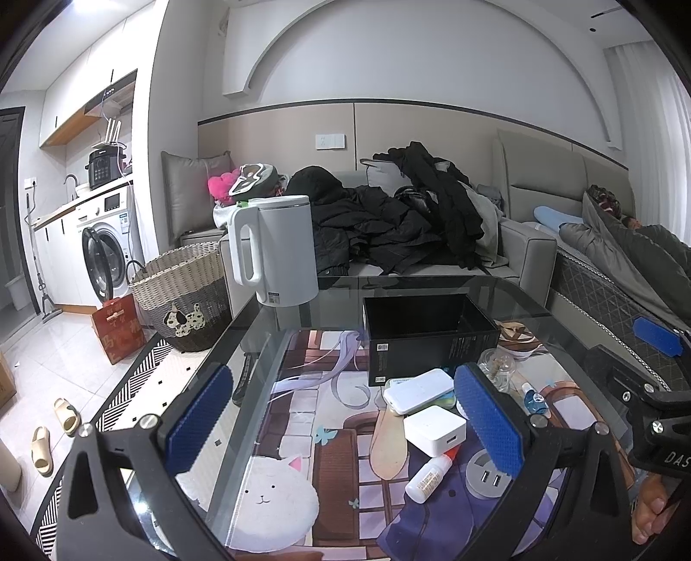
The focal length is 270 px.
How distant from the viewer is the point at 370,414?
0.924ft

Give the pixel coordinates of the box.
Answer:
(428, 337)

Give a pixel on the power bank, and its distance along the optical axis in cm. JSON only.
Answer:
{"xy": [419, 391], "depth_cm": 27.9}

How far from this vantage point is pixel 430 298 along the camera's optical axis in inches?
15.79

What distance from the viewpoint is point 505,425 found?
6.3 centimetres

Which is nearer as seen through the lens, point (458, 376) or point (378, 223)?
point (458, 376)

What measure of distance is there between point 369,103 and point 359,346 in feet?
4.917

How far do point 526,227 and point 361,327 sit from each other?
101.4cm

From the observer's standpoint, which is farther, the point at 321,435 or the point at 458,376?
the point at 321,435

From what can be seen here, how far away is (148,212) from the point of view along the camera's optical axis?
104.8 cm

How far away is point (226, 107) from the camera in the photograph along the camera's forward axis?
132.5cm

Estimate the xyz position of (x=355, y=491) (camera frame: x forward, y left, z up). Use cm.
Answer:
(19.0, -1.1, -18.7)

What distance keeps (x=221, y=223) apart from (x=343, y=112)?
3.132ft

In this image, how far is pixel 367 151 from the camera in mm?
1420

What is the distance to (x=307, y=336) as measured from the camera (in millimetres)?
441

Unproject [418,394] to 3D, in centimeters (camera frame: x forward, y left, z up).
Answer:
(27.5, -8.5, -12.2)

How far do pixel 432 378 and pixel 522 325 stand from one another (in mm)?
280

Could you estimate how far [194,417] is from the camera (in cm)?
7.0
